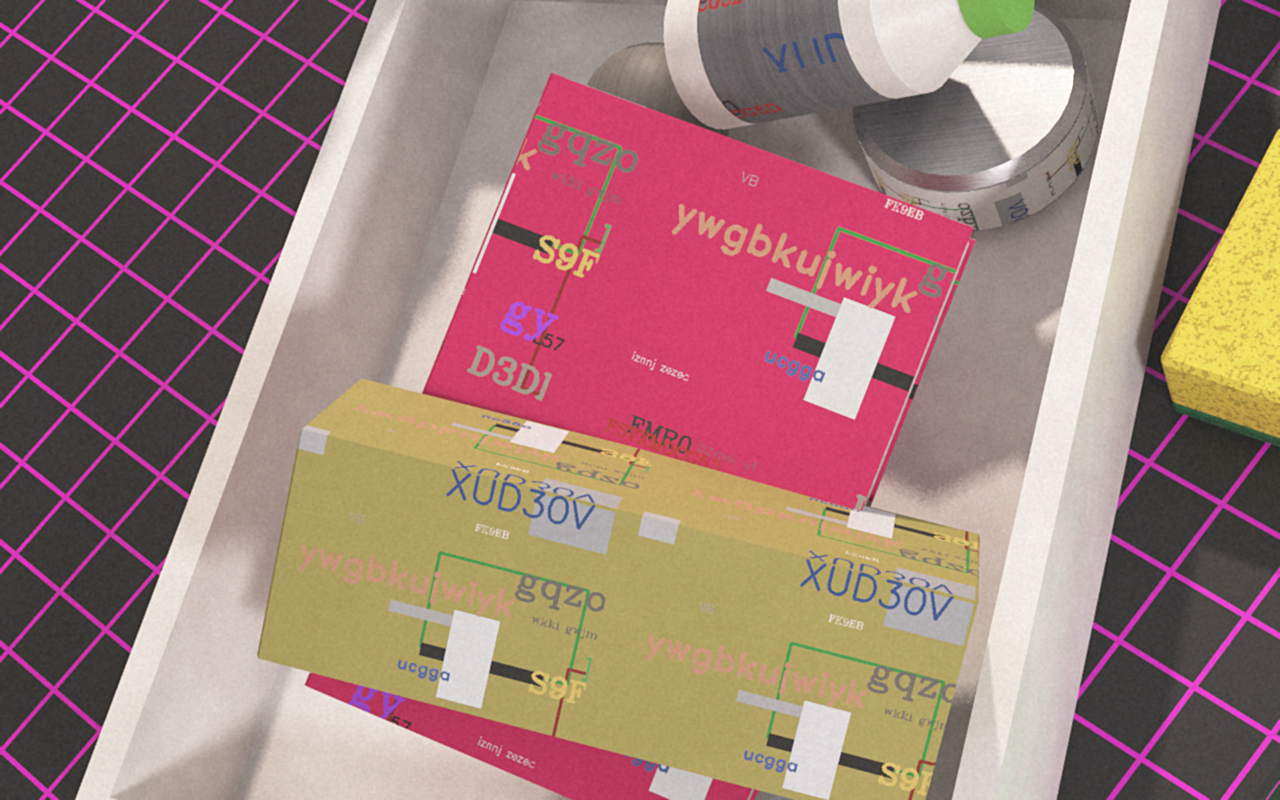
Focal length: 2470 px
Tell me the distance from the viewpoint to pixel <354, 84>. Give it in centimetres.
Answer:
approx. 92.4 centimeters
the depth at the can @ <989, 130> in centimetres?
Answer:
approx. 87.0 centimeters
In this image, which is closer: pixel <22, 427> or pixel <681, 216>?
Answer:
pixel <681, 216>
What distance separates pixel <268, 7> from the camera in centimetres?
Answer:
approx. 106.4 centimeters
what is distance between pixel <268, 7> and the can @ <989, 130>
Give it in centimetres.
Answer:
approx. 35.1 centimeters
